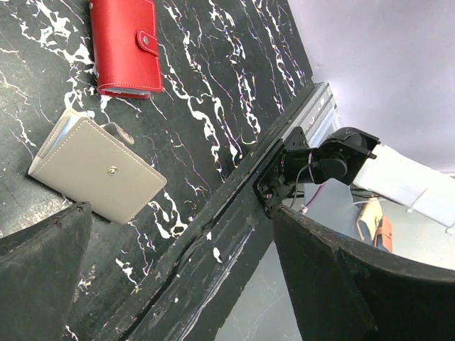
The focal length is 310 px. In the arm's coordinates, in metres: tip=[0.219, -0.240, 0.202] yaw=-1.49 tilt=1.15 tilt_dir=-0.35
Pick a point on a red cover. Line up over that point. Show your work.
Red cover: at (123, 18)
Where the gripper would land: (44, 206)
Gap right in the image ≈ 0.056 m
Gap up in the image ≈ 0.194 m
Image right, in the arm's axes = (cos(yaw), sin(yaw)) = (cos(-1.49), sin(-1.49)) = (0.081, -0.997)
Image up, in the arm's axes = (-sin(yaw), cos(yaw)) = (0.997, 0.081)
Move = gap right × image right + gap up × image up = 0.056 × (0.081, -0.997) + 0.194 × (0.997, 0.081) = (0.198, -0.040) m
Target = tip + move = (0.219, -0.240) + (0.198, -0.040) = (0.417, -0.280) m
Length of the move = √(0.198² + (-0.040)²) = 0.202 m
Lined up already (within 0.02 m)? 0.202 ≥ 0.02, so no
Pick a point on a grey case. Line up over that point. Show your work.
Grey case: at (87, 167)
Where the gripper would land: (44, 206)
Gap right in the image ≈ 0.021 m
Gap up in the image ≈ 0.035 m
Image right, in the arm's axes = (cos(yaw), sin(yaw)) = (cos(-1.49), sin(-1.49)) = (0.081, -0.997)
Image up, in the arm's axes = (-sin(yaw), cos(yaw)) = (0.997, 0.081)
Move = gap right × image right + gap up × image up = 0.021 × (0.081, -0.997) + 0.035 × (0.997, 0.081) = (0.037, -0.018) m
Target = tip + move = (0.219, -0.240) + (0.037, -0.018) = (0.256, -0.258) m
Length of the move = √(0.037² + (-0.018)²) = 0.041 m
Lined up already (within 0.02 m)? 0.041 ≥ 0.02, so no
